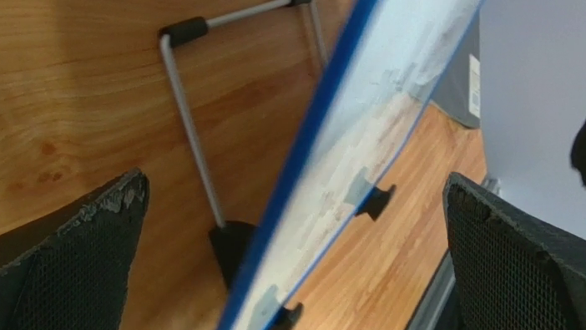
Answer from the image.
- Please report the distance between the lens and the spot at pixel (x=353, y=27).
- 12.3 cm
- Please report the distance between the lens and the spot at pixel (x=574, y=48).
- 73.7 cm
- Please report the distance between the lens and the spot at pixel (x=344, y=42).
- 12.5 cm
